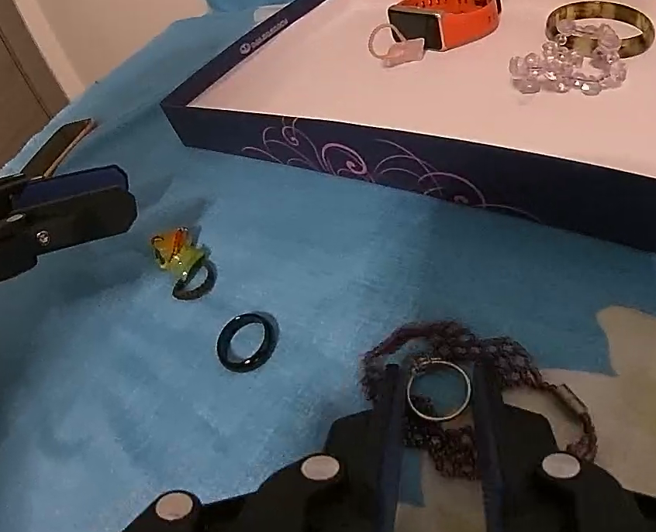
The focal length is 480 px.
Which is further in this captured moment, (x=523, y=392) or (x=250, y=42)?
(x=250, y=42)

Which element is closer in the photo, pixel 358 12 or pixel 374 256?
pixel 374 256

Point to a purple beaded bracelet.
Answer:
(472, 354)

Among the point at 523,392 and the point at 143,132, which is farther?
the point at 143,132

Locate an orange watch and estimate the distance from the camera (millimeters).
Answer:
(449, 17), 228 millimeters

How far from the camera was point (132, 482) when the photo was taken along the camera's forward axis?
146 millimetres

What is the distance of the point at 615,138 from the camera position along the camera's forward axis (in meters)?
0.159

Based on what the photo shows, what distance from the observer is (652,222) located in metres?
0.115

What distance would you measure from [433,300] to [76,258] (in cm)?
21.1

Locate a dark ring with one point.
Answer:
[247,342]

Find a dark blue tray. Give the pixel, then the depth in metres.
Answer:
(480, 183), 0.151 metres

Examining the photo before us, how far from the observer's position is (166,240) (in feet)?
0.684

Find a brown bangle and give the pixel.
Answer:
(600, 25)

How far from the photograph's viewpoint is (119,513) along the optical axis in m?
0.139

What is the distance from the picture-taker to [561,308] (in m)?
0.127

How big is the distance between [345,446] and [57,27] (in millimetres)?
1386

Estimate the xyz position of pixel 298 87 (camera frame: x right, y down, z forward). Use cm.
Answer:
(-2.1, -10.7, 27.3)

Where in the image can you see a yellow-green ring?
[181, 257]

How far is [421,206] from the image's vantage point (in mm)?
174

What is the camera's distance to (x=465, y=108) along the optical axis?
0.203m

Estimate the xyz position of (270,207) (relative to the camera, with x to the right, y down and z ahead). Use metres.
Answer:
(-0.026, -0.026, 0.208)

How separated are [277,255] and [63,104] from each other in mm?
1360

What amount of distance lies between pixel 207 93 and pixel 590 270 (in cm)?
24.6
